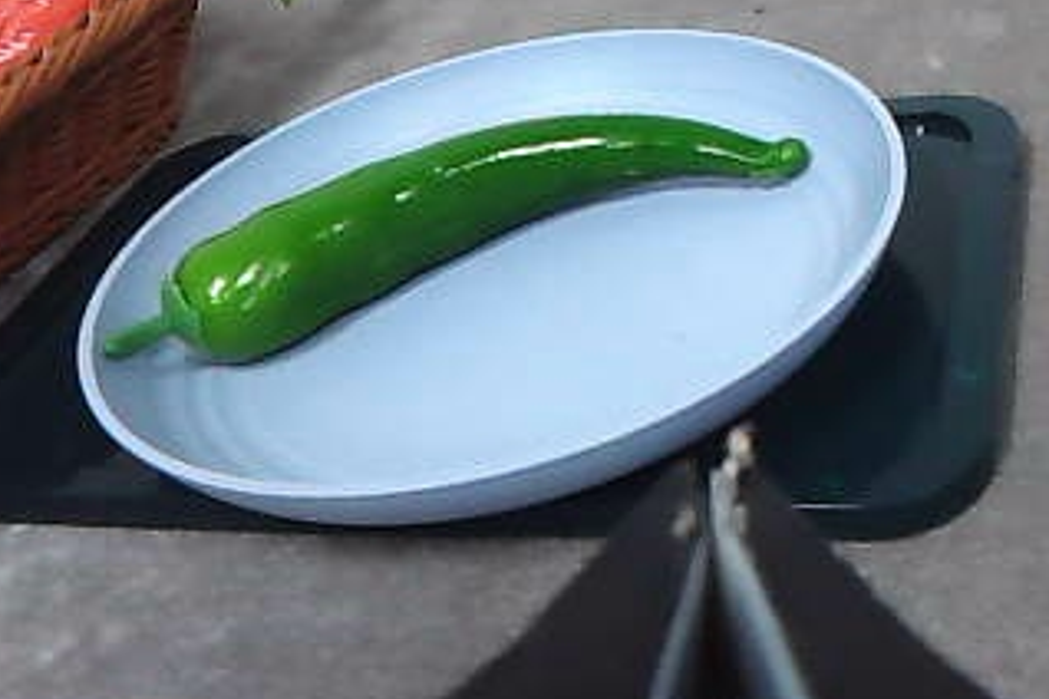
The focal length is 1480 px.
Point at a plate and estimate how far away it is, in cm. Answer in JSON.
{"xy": [588, 344], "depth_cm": 35.1}
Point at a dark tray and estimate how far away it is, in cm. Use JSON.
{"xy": [879, 433], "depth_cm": 30.7}
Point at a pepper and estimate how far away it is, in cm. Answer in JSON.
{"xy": [361, 235], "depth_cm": 36.8}
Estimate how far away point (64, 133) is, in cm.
43.2
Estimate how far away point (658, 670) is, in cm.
9.2
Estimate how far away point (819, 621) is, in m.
0.098
